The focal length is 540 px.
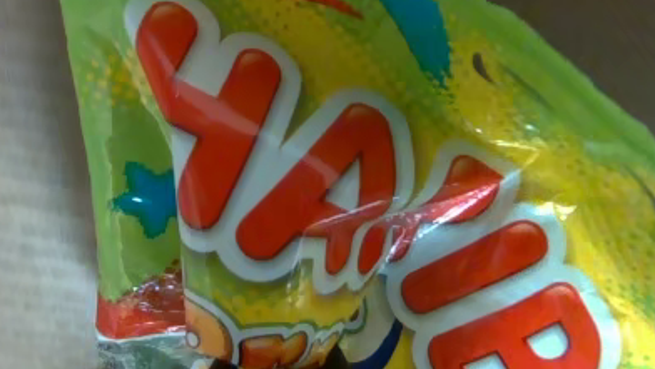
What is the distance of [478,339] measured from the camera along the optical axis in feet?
0.271

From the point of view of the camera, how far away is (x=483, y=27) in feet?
0.219

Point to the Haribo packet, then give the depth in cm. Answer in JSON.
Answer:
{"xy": [408, 237], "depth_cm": 7.5}

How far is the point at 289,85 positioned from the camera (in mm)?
63

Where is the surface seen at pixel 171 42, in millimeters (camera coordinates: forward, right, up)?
(61, -18, 16)

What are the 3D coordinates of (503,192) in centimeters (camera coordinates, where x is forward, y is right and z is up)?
(7.4, 2.3, -0.1)

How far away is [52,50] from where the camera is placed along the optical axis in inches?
3.00

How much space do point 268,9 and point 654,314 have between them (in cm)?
6.9

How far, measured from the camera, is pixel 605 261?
79 millimetres

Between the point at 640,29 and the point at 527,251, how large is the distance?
38 millimetres

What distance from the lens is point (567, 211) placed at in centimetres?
7.6

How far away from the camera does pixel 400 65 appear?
66 mm

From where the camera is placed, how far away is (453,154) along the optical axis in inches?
2.77

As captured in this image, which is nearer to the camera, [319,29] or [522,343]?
[319,29]

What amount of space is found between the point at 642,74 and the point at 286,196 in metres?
0.061
